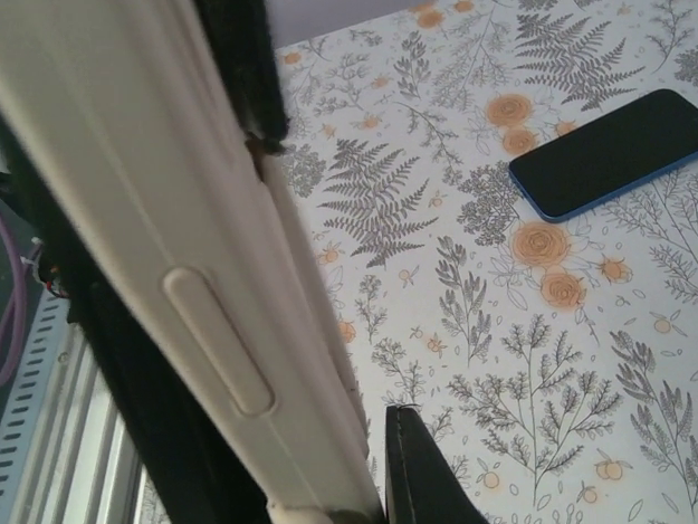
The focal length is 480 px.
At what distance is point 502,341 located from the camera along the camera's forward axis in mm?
330

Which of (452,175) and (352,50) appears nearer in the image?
(452,175)

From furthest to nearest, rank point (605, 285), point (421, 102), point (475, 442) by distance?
1. point (421, 102)
2. point (605, 285)
3. point (475, 442)

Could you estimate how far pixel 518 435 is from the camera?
11.69 inches

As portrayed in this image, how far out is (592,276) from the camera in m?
0.335

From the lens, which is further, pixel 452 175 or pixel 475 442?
pixel 452 175

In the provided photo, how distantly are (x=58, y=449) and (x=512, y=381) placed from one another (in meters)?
0.358

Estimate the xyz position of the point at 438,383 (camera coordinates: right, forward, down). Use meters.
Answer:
(0.062, 0.328, 0.084)

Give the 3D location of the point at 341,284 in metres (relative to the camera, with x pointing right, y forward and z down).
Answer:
(-0.006, 0.393, 0.018)

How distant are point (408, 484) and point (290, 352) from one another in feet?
0.102

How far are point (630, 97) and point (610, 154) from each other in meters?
0.074

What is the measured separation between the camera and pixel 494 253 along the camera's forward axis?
0.366 m

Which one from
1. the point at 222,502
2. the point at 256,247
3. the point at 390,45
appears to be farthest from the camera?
the point at 390,45

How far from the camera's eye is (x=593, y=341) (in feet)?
1.025

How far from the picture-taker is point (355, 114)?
491mm

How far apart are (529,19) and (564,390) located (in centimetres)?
38.3

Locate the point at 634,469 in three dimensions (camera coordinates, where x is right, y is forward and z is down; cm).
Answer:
(16.5, 26.9, 12.0)

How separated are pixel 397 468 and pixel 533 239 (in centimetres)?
32.4

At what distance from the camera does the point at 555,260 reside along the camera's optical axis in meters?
0.349

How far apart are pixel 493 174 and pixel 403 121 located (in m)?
0.112

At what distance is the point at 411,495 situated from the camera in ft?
0.204

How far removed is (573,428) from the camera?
289 millimetres
